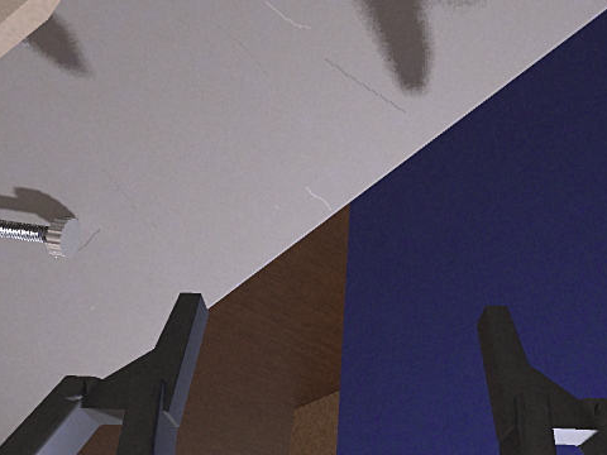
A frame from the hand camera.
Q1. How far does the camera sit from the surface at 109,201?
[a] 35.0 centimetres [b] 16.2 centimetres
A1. b

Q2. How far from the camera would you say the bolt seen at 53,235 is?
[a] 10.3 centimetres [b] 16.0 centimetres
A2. b

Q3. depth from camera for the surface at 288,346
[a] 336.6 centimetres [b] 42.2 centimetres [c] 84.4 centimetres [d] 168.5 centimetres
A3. d

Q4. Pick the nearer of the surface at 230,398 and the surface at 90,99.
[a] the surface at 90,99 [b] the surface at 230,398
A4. a

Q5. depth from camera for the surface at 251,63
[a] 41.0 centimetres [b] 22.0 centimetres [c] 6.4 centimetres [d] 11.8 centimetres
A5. d

